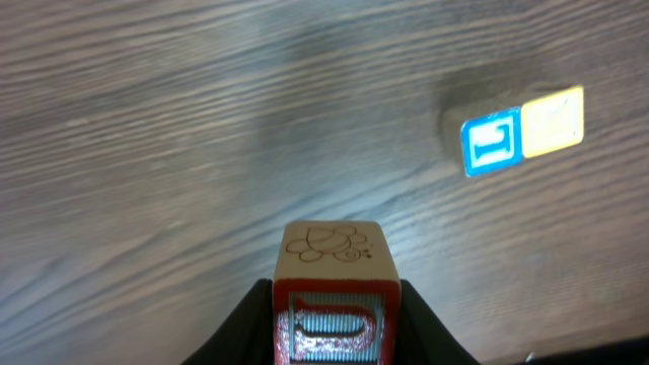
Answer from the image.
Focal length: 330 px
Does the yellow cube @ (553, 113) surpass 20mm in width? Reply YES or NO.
YES
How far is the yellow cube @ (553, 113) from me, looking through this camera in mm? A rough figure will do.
162mm
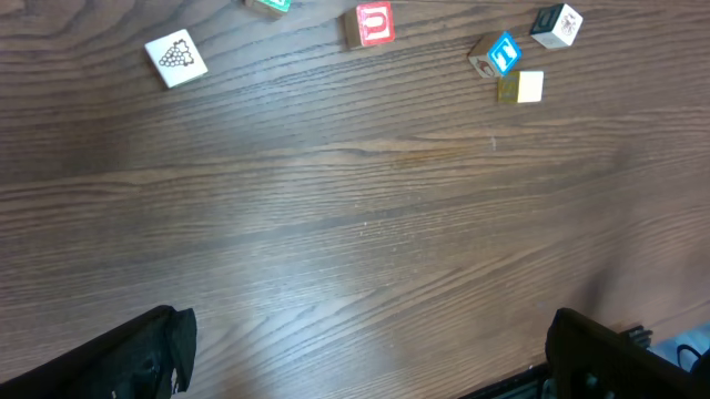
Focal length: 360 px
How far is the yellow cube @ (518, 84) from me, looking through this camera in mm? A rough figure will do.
356mm
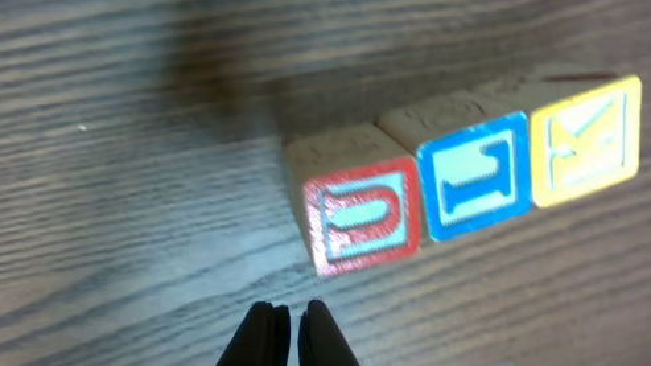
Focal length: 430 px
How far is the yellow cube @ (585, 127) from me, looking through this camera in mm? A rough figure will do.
110mm
